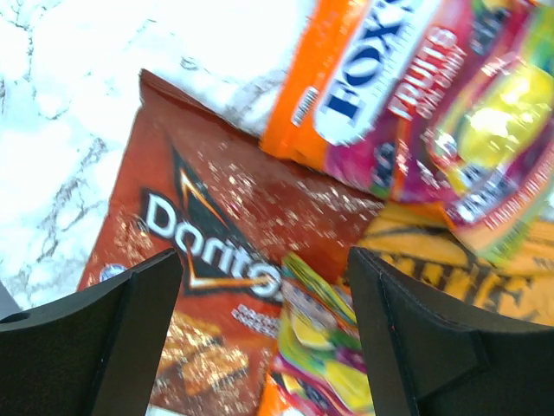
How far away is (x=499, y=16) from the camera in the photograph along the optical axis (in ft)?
0.522

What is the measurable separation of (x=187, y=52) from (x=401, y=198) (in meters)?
0.163

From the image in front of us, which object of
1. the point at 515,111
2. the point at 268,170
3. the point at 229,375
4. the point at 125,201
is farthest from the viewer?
the point at 229,375

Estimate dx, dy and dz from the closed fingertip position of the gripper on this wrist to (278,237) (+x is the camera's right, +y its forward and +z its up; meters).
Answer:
(0.006, 0.064, 0.003)

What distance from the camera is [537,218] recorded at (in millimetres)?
201

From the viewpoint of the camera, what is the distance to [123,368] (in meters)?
0.093

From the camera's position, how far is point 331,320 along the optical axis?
193mm

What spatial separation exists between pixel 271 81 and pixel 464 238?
0.147 m

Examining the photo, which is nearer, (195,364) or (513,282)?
(513,282)

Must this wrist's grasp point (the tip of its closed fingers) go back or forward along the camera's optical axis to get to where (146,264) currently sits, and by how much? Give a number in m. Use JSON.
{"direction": "back", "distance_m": 0.031}

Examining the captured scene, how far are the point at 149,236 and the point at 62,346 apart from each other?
18.1cm

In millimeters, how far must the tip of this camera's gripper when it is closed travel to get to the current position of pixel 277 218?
64

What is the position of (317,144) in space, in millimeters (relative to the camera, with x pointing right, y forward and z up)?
(21, 191, 38)

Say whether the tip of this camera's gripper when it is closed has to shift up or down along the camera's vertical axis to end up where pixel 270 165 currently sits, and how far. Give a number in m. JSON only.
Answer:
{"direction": "up", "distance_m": 0.047}

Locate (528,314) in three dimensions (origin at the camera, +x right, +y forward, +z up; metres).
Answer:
(0.160, 0.216, -0.065)

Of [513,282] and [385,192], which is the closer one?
[385,192]

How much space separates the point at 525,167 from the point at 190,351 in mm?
248

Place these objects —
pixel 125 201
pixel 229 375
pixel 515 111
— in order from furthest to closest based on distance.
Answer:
1. pixel 229 375
2. pixel 125 201
3. pixel 515 111

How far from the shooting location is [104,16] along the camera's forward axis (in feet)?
0.731

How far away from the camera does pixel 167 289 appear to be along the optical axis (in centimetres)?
13.0

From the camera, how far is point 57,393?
0.219 ft

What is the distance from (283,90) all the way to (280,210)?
7.0 cm

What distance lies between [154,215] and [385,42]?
6.99 inches

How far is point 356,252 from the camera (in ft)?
0.451

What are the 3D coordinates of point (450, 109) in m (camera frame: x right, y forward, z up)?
(0.085, 0.168, 0.051)

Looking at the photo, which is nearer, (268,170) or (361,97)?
(361,97)

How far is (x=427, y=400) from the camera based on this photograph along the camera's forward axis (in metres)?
0.074
